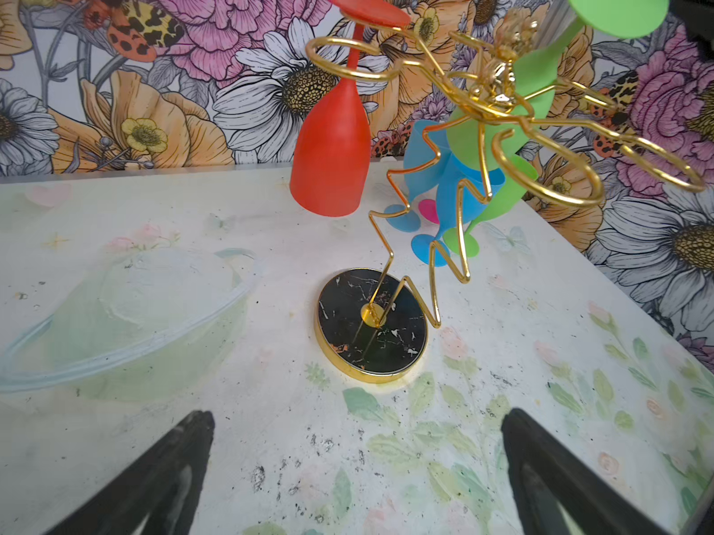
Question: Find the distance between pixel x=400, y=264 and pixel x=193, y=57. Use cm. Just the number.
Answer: 43.7

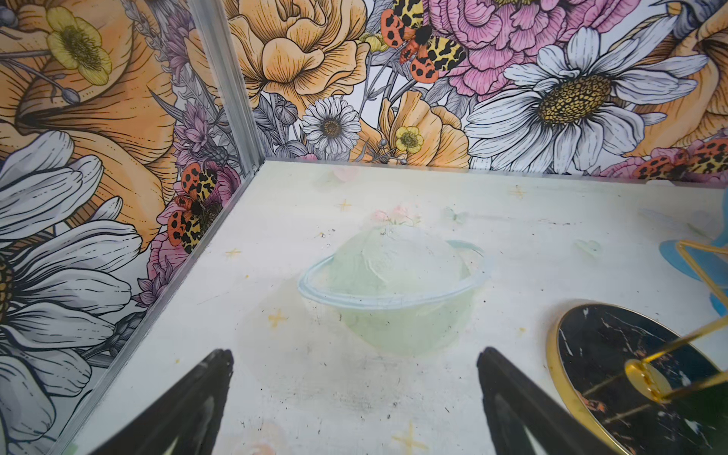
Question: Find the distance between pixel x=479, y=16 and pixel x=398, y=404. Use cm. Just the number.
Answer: 51.6

